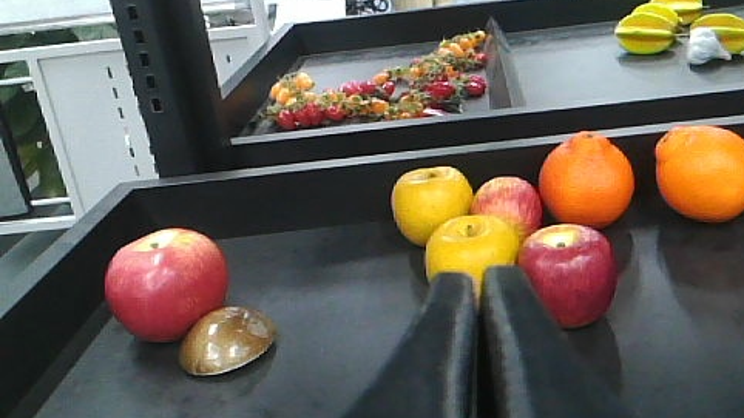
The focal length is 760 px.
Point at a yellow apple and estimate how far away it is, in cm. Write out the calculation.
Position in the image: (471, 247)
Edge pixels: (429, 237), (513, 263)
Apparent span = sqrt((513 - 429)**2 + (263 - 237)**2) = 88 px
Real span ~ 7.6 cm
Distance from the camera = focal length * real span / apparent span = 760 * 7.6 / 88 = 65.6 cm
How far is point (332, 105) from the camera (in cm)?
117.7
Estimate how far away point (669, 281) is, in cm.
66.7
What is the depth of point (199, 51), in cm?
84.3
